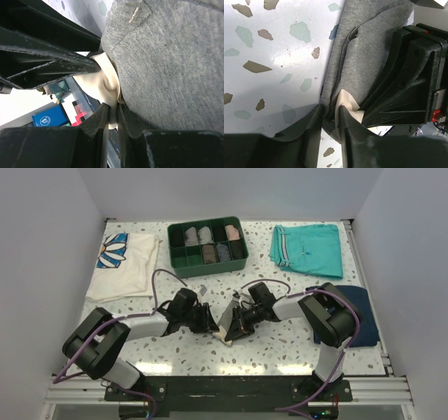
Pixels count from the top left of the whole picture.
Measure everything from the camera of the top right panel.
- So how far away from us is the surface at (406, 128) in this picture?
A) 172 mm
B) 254 mm
C) 116 mm
D) 375 mm
- D)
- So how far away from us is the underwear located at (364, 53) in this picture?
A) 76 mm
B) 309 mm
C) 38 mm
D) 153 mm
- D)
- So how far away from us is the surface at (422, 55) in this picture?
A) 756 mm
B) 209 mm
C) 397 mm
D) 110 mm
- D)
- So how far away from us is the surface at (289, 125) in this picture?
A) 134 mm
B) 1123 mm
C) 272 mm
D) 553 mm
- A)
- So how far away from us is the surface at (251, 7) in this picture?
A) 50 mm
B) 29 mm
C) 86 mm
- C)
- So how far away from us is the surface at (402, 42) in this picture?
A) 279 mm
B) 69 mm
C) 139 mm
- C)
